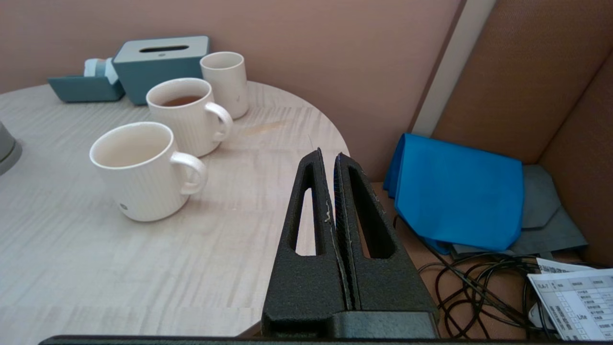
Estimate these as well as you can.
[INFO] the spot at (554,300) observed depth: 55.0 cm
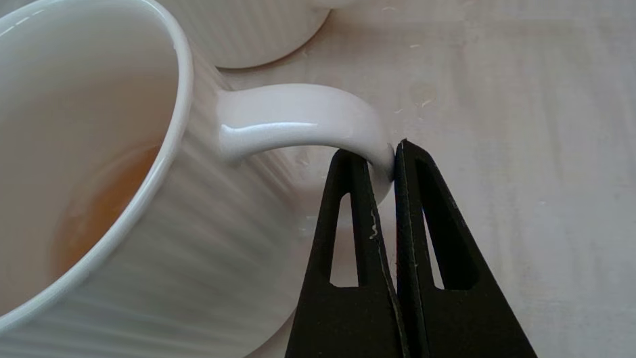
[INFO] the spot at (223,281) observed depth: 12.1 cm
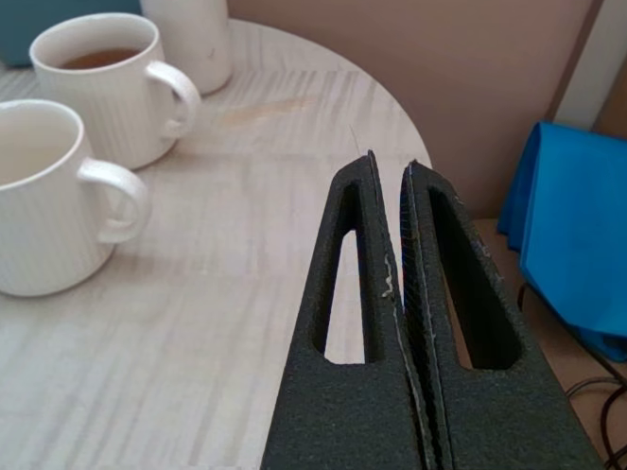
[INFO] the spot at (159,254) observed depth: 43.7 cm
